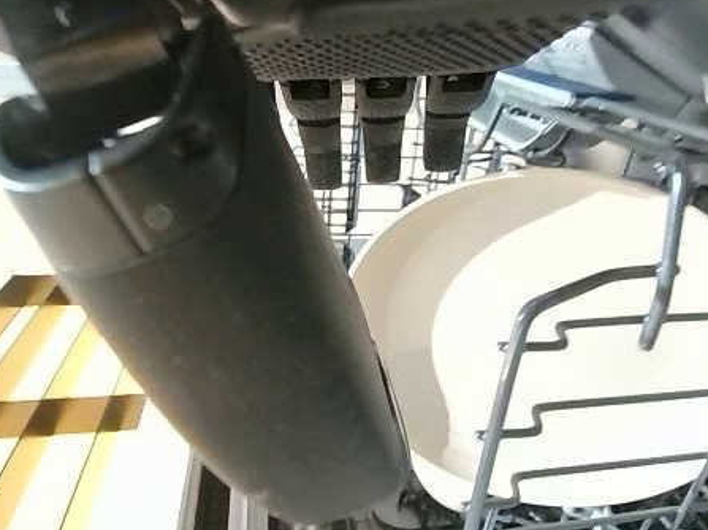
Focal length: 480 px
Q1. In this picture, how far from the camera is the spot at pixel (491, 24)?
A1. Approx. 6.1 cm

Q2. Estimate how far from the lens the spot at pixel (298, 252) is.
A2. Approx. 6.4 cm

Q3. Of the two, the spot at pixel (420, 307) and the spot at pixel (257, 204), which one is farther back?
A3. The spot at pixel (420, 307)

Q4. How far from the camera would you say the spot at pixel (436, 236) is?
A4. Approx. 27.1 cm

